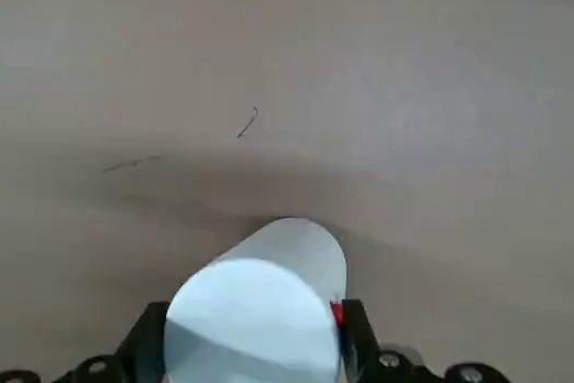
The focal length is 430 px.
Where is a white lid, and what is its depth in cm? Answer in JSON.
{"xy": [252, 341], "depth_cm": 12.7}
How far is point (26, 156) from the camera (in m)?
0.258
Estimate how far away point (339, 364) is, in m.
0.125
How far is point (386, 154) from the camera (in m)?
0.240
